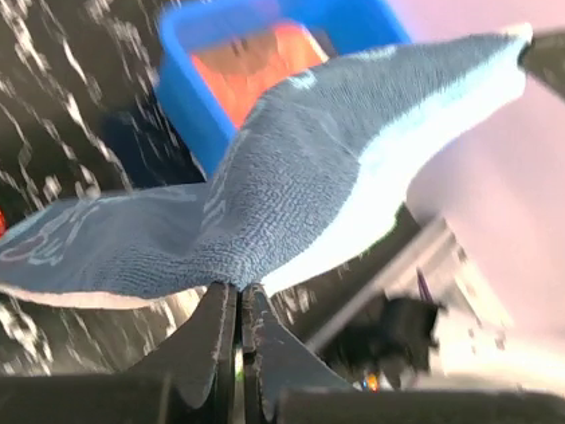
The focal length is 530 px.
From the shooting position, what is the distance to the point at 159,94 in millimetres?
640

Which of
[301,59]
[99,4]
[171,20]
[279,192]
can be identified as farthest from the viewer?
[301,59]

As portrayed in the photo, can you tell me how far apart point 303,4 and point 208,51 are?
0.651 feet

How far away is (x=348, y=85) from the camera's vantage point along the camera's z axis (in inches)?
9.28

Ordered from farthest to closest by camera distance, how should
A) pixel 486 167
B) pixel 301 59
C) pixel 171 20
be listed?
pixel 486 167, pixel 301 59, pixel 171 20

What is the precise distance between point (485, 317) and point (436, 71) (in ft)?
2.417

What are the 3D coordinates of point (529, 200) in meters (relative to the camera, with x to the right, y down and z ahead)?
(0.368, -0.017, 0.805)

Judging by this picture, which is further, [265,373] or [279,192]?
[279,192]

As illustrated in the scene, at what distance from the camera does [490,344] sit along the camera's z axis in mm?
567

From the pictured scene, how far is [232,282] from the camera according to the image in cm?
13.5

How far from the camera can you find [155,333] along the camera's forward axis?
0.568 metres

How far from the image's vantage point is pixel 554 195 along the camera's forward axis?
30.69 inches

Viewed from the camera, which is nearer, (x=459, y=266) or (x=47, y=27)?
(x=47, y=27)

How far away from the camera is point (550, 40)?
10.31 inches

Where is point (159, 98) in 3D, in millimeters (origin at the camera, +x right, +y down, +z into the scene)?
(-155, -142, 648)

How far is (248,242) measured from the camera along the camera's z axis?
14.8 centimetres

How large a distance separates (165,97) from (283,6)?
23.1cm

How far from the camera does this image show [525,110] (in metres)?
0.749

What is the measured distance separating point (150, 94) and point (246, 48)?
145 millimetres

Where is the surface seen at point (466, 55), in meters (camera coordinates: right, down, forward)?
(0.087, -0.074, 0.255)

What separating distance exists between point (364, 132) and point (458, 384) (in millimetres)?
532

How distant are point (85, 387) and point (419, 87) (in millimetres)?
226

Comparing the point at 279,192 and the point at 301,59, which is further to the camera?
the point at 301,59
